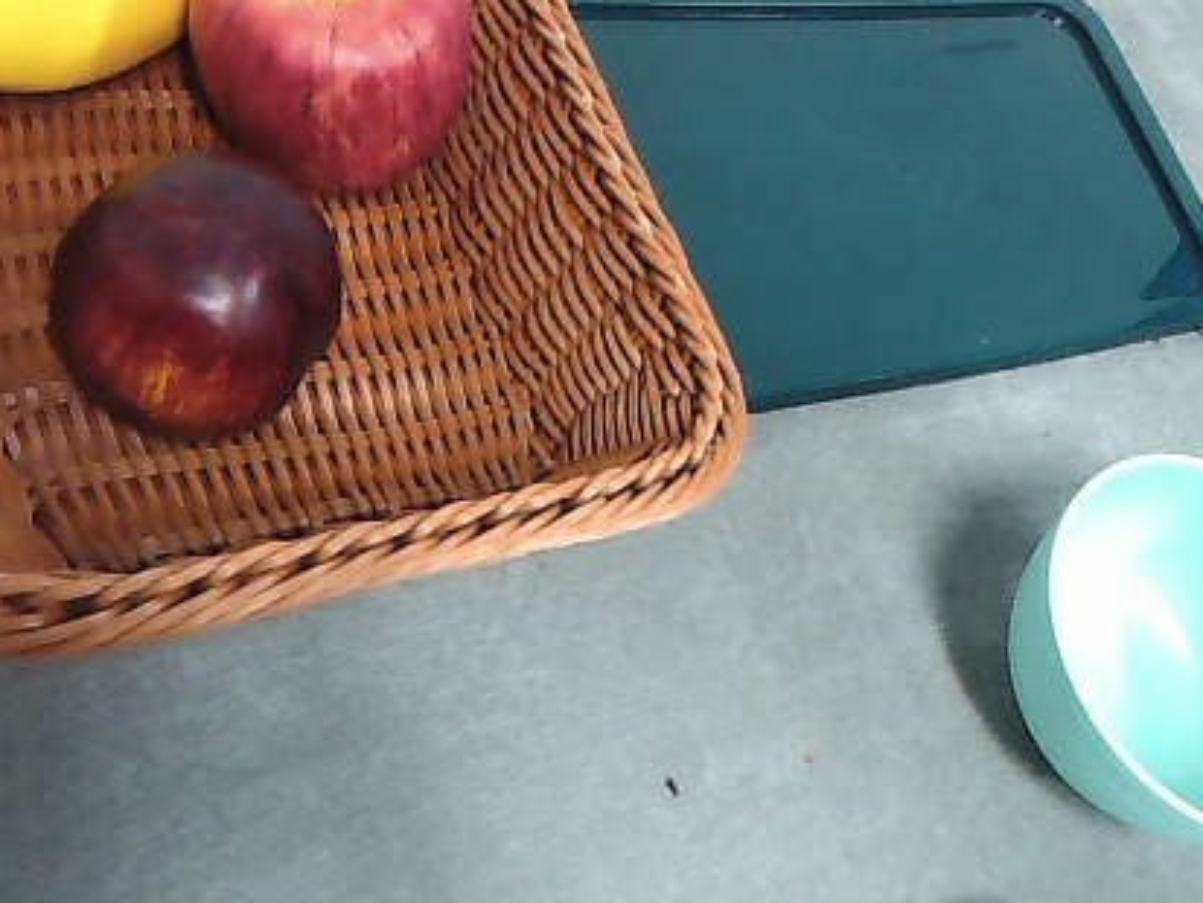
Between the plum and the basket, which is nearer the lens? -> Going with the plum.
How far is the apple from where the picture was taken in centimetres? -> Approximately 32.2 centimetres.
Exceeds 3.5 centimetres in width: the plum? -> yes
